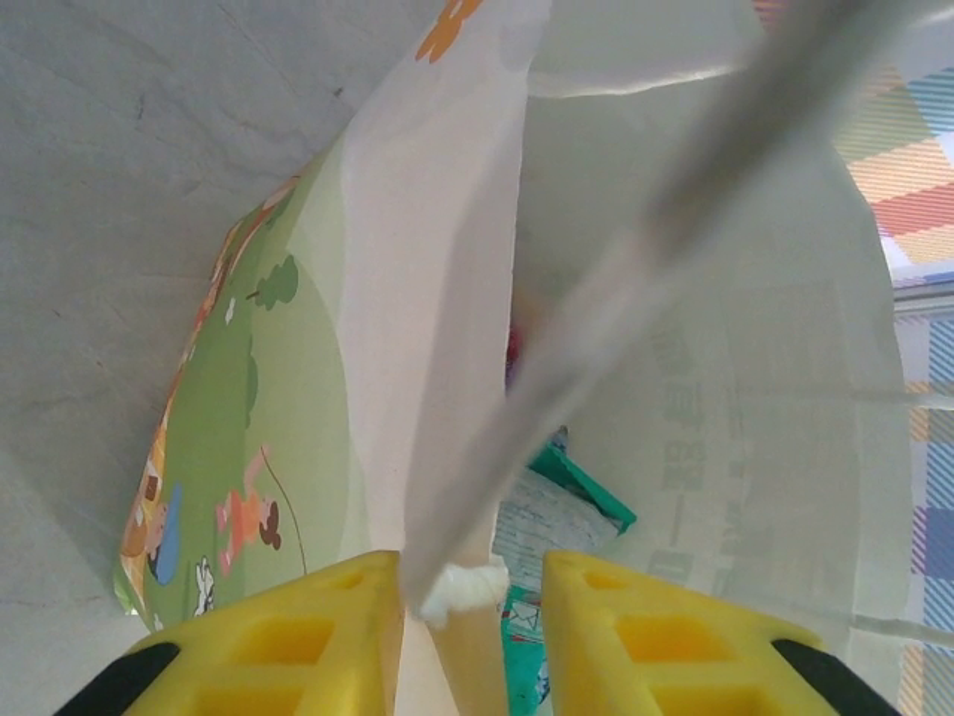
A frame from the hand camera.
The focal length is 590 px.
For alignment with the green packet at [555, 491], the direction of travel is right.
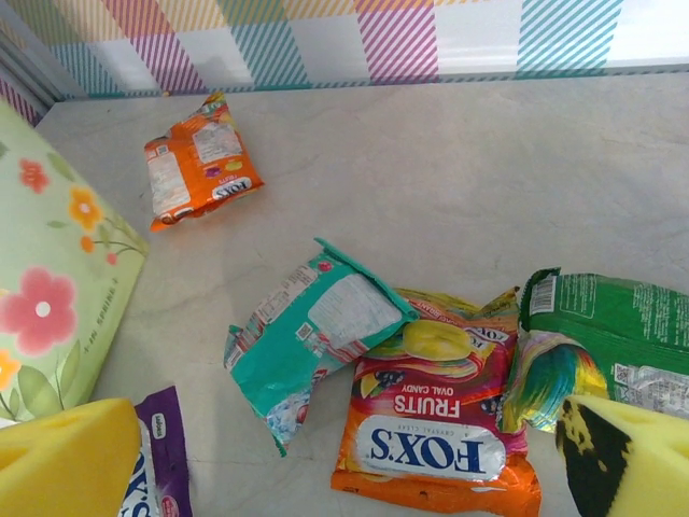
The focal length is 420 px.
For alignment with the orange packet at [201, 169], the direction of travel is left.
